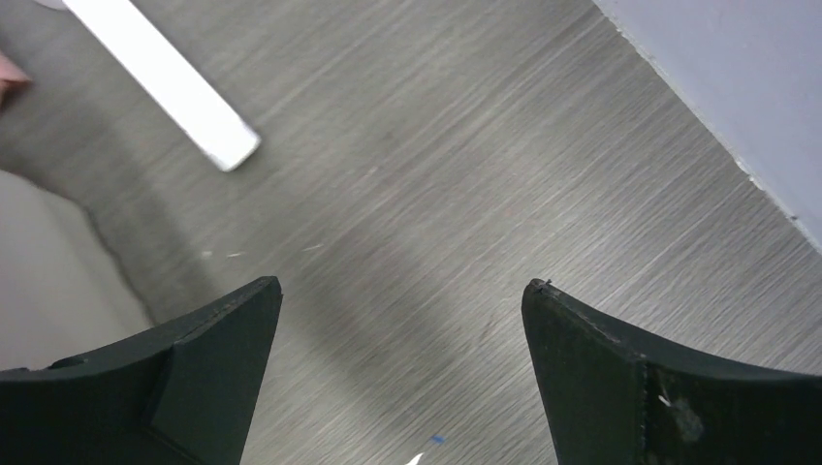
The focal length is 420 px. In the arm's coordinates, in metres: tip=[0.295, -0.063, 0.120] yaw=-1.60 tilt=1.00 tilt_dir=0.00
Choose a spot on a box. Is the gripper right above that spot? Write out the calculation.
Box: pixel (53, 281)
Spot straight below the gripper: (406, 290)
Gap right in the picture ≈ -0.168 m
Gap up in the picture ≈ 0.003 m
Picture right, in the arm's axes = (cos(yaw), sin(yaw)) = (cos(-1.60), sin(-1.60)) = (-0.029, -1.000)
Picture up, in the arm's axes = (-sin(yaw), cos(yaw)) = (1.000, -0.029)
Move = gap right × picture right + gap up × picture up = -0.168 × (-0.029, -1.000) + 0.003 × (1.000, -0.029) = (0.008, 0.168) m
Target = tip + move = (0.295, -0.063) + (0.008, 0.168) = (0.303, 0.105) m
Length of the move = √(0.008² + 0.168²) = 0.168 m
Lined up (within 0.02 m)? 0.168 ≥ 0.02, so no
